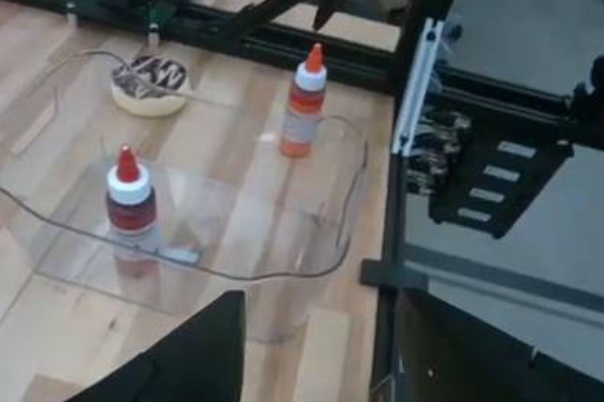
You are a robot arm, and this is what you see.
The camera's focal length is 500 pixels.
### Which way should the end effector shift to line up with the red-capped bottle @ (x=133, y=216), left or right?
left

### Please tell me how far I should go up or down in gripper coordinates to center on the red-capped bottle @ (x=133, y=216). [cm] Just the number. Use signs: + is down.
6

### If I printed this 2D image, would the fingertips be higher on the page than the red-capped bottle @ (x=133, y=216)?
no

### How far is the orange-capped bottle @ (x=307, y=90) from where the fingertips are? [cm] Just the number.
39

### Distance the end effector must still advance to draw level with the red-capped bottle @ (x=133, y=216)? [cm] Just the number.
23

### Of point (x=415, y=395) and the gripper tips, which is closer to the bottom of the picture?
point (x=415, y=395)

